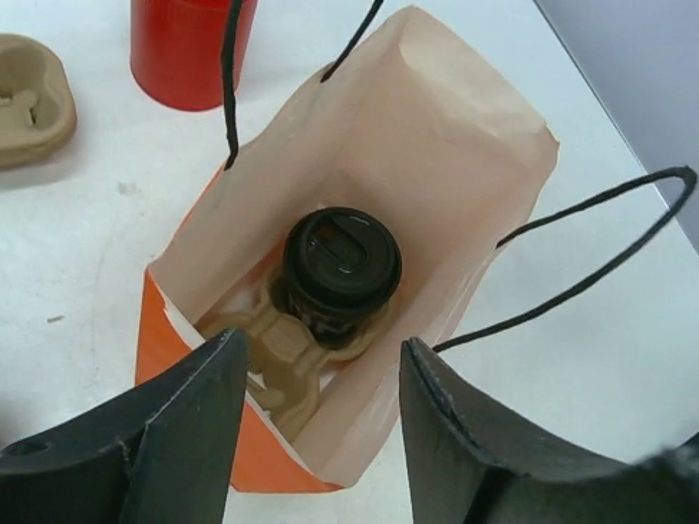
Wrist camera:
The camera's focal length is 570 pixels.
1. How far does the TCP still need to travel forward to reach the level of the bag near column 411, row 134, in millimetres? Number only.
219
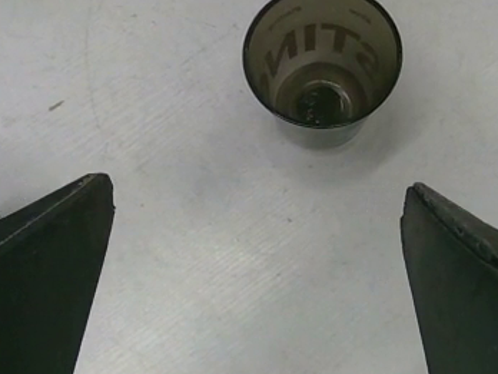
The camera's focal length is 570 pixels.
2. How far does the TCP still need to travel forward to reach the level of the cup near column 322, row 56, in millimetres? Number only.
198
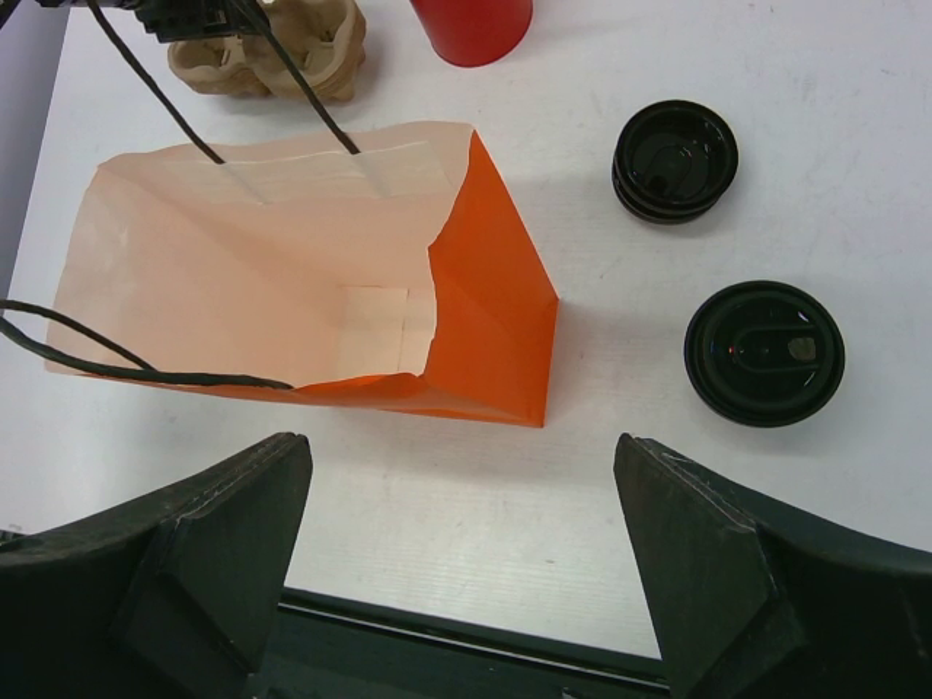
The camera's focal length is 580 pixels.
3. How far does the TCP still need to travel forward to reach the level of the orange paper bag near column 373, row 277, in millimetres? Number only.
279
